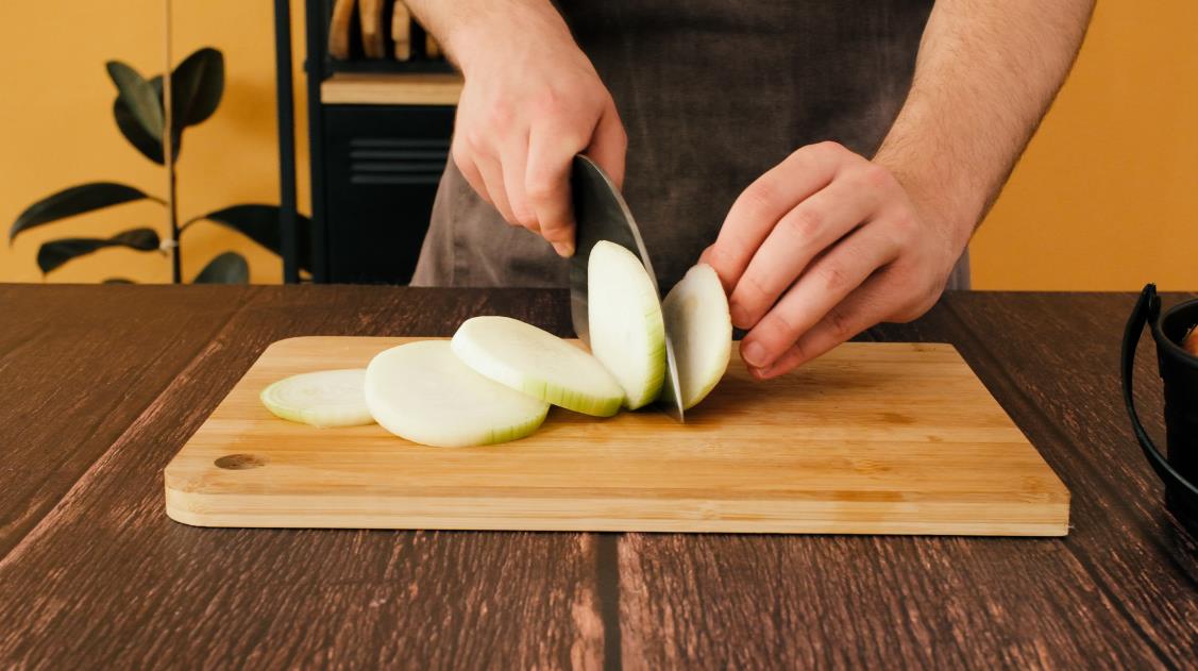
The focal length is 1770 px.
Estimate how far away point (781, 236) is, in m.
0.739
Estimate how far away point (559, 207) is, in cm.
79.5
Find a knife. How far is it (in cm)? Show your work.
Position in the image: (621, 232)
Edge pixels: (575, 157), (678, 421)
Span in pixels = sqrt((678 - 575)^2 + (421 - 157)^2) = 283 px
Physical span: about 12.5 cm
Depth = focal length * physical span / span in pixels = 1770 * 12.5 / 283 = 78.2 cm
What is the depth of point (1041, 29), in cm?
92.0
